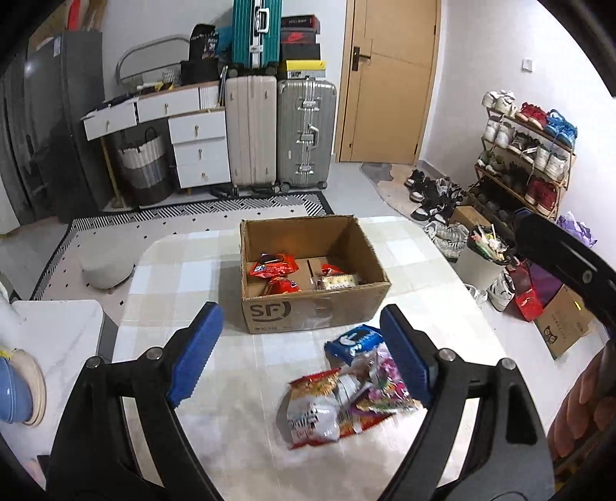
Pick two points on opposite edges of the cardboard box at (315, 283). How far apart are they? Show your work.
Physical size ~ 19.5 cm
Edge pixels: (311, 217), (318, 328)
Size in pixels = sqrt((318 - 311)**2 + (328 - 217)**2) = 111 px
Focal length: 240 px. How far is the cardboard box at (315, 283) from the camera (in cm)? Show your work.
Distance from the camera = focal length * physical size / size in pixels = 240 * 19.5 / 111 = 42.2 cm
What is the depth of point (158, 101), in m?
1.071
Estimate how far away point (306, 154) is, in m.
1.571
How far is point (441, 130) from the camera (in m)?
2.159
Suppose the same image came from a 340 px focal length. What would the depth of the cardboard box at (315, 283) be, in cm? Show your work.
Distance from the camera = focal length * physical size / size in pixels = 340 * 19.5 / 111 = 59.7 cm
